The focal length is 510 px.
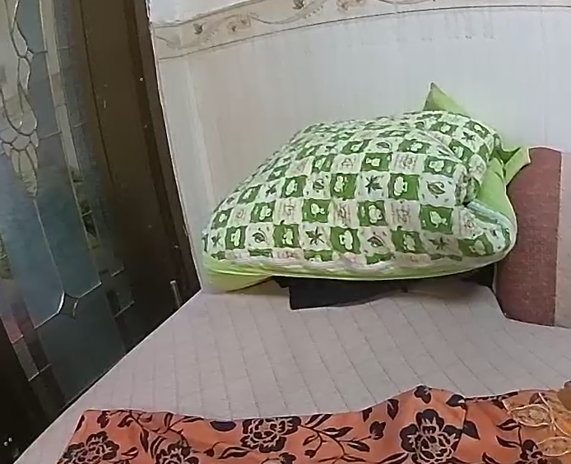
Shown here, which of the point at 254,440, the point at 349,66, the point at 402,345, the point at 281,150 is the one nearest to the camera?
the point at 254,440

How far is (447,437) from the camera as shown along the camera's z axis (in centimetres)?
47.1

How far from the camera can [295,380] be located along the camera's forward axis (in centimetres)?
63.7

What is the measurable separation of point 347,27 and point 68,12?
0.641 metres

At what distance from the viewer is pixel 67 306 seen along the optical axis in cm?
108.1

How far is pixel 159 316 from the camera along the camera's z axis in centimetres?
132.2

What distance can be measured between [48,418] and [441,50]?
115.0 centimetres

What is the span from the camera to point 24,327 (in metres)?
0.975

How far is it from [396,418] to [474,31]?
790mm

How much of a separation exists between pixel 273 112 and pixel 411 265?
668 millimetres

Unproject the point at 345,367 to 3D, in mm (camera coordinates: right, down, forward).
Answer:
(78, 177, 644)

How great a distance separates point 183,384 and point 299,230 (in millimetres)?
281

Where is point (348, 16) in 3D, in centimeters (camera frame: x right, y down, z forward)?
(12.0, -48.3, 105.4)

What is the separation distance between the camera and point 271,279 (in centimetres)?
89.8

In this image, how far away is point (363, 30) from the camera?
1.046 m

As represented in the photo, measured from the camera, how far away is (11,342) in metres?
0.941

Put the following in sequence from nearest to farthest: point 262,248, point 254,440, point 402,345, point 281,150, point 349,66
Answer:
1. point 254,440
2. point 402,345
3. point 262,248
4. point 281,150
5. point 349,66

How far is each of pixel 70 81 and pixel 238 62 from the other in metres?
0.416

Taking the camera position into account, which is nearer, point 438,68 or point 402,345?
point 402,345

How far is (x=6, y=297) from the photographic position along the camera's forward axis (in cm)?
93.8

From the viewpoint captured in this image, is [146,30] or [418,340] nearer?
[418,340]

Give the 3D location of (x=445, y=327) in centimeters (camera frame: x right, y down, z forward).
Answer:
(23.0, 13.6, 69.5)

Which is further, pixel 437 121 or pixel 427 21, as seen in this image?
pixel 427 21
